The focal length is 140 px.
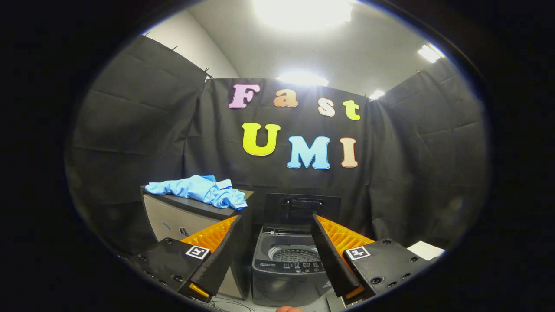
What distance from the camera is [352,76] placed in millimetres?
1696

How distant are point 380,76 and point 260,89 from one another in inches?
80.21

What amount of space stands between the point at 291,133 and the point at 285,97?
1.363ft

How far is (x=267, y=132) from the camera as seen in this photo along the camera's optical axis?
1.16 m

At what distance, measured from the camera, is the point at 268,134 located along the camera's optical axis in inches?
45.70

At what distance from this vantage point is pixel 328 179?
1097 millimetres

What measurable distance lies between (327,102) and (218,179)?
4.083 feet

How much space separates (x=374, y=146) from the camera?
1.05m

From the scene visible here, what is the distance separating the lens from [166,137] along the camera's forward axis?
766 millimetres

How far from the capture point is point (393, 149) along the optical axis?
864 millimetres

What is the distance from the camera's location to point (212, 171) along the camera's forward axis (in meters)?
1.00

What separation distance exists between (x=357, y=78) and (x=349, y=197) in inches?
85.76

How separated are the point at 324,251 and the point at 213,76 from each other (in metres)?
1.90

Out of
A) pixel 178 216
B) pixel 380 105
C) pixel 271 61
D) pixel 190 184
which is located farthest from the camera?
pixel 271 61

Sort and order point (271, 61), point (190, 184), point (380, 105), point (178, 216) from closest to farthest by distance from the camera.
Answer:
point (178, 216), point (190, 184), point (380, 105), point (271, 61)

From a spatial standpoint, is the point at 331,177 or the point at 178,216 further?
the point at 331,177

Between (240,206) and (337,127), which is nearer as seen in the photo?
(240,206)

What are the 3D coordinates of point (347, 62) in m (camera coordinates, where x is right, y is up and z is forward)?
(0.990, 1.643, 1.388)

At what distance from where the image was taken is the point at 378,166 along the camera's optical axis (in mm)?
969

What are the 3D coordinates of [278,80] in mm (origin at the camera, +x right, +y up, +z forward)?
(-29, 895, 1194)

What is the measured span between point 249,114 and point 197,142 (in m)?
0.52

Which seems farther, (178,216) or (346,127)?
(346,127)

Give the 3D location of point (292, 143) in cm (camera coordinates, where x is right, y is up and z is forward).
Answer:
(9.3, 13.8, 114.4)
